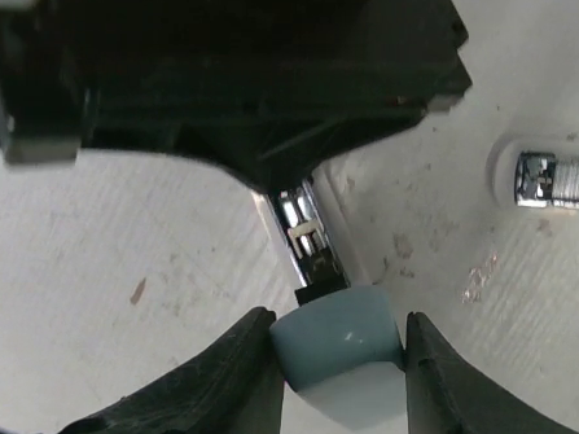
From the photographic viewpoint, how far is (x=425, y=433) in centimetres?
9.1

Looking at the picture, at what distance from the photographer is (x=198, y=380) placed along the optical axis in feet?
0.31

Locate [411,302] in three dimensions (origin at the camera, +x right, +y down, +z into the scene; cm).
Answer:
(5.0, 3.5, 22.3)

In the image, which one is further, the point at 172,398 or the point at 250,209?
the point at 250,209

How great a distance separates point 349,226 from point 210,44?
13.8 cm

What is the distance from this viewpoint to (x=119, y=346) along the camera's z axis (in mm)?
250

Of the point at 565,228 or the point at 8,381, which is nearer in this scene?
the point at 565,228

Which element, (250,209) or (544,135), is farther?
(250,209)

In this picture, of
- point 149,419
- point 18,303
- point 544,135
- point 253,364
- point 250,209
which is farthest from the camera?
point 18,303

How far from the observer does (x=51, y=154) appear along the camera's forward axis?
0.298ft

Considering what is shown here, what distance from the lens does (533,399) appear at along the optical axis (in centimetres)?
21.8

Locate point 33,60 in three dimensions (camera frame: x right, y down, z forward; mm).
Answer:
(-35, -22, 85)

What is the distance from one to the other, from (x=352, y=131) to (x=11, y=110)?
103 mm

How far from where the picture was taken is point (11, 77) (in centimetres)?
8.4

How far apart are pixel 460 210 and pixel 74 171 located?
6.20 inches

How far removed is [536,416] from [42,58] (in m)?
0.09

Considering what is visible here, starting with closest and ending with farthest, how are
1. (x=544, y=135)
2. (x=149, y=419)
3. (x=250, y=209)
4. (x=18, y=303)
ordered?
(x=149, y=419) → (x=544, y=135) → (x=250, y=209) → (x=18, y=303)

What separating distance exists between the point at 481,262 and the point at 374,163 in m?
0.06

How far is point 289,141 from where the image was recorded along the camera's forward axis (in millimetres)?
166

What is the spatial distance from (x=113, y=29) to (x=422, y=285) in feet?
0.54

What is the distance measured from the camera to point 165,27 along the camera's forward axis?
0.09 m

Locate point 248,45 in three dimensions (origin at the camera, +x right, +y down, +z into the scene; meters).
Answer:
(-0.006, -0.028, 0.098)

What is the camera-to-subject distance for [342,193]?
22.3 cm
